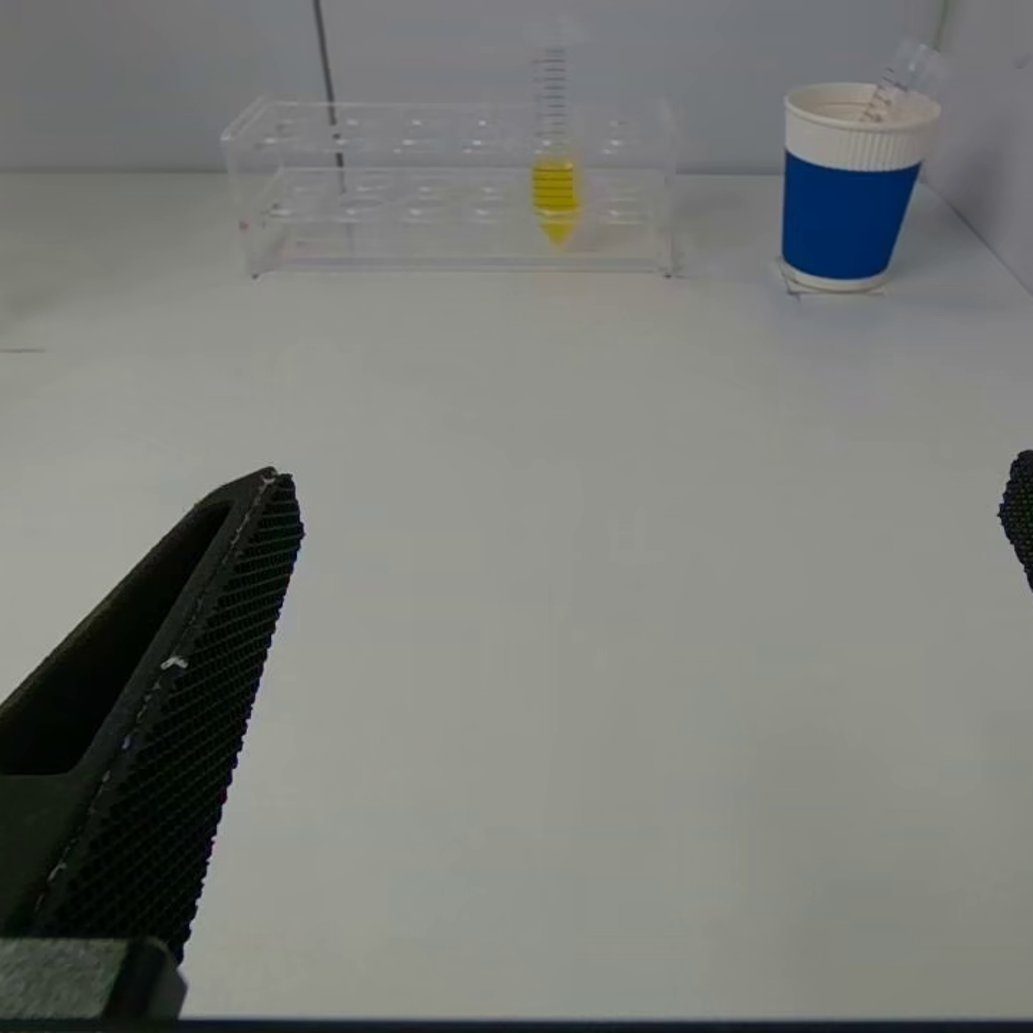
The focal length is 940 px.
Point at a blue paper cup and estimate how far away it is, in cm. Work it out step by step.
Position in the image: (855, 159)
Endpoints: (856, 290), (863, 83)
Size in the image = sqrt((863 - 856)**2 + (290 - 83)**2) = 207 px
Physical size ~ 10.9 cm
Depth = focal length * physical size / size in the image = 940 * 10.9 / 207 = 49.5 cm
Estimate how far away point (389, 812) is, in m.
0.249
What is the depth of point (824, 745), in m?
0.268
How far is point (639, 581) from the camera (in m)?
0.323
